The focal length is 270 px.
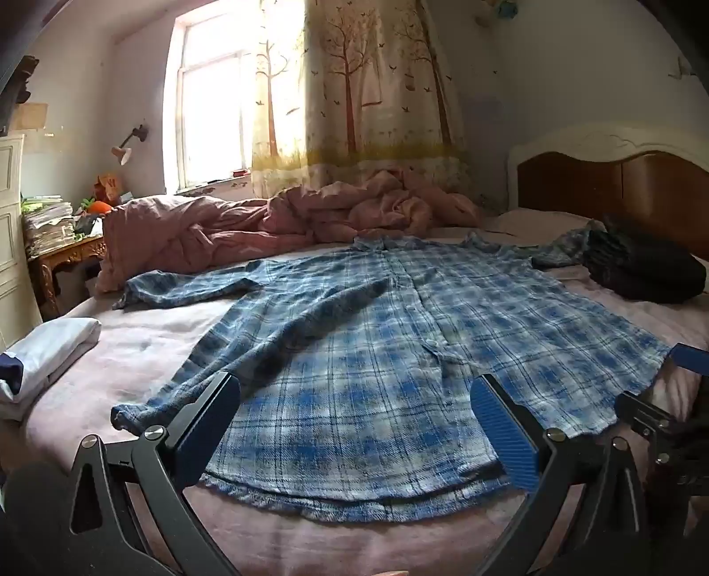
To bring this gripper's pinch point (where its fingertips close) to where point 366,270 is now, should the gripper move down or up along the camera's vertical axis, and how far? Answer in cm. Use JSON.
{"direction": "up", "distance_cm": 8.7}

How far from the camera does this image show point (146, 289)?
1.628 feet

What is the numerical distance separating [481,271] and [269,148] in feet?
4.071

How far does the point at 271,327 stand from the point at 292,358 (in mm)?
85

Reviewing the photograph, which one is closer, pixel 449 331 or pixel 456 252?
pixel 449 331

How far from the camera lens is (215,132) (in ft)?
4.550

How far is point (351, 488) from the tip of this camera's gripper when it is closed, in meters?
0.087

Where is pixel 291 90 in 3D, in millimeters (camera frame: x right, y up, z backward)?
(-336, 1118, -1152)

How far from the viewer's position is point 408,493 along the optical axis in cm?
13.1

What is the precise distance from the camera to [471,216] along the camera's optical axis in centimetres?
103.4

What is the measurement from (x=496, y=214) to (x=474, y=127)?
55.8 cm

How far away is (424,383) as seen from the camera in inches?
8.52

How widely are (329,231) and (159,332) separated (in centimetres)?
66.5

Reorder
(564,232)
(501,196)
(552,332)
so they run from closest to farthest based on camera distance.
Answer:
(552,332) < (564,232) < (501,196)

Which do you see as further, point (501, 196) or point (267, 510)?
point (501, 196)

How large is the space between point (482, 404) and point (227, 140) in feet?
6.206

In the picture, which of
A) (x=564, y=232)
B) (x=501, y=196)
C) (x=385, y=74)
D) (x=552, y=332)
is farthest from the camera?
(x=501, y=196)

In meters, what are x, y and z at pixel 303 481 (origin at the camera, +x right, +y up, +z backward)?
(-0.032, -0.120, -0.143)

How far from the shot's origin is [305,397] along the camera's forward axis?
0.710ft

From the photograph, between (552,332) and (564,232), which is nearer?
(552,332)

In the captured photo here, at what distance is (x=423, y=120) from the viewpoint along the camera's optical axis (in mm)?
1166

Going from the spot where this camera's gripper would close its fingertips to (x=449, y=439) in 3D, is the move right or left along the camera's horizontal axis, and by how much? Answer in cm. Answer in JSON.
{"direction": "right", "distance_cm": 6.6}

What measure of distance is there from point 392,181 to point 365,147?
0.399m

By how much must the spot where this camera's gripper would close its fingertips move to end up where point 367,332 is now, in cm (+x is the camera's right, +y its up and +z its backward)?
(1.7, -1.0, -19.3)

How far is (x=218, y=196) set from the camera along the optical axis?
1379 millimetres

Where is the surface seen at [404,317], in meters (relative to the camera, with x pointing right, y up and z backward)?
(0.066, -0.028, -0.346)

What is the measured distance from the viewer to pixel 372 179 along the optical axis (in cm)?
103.1
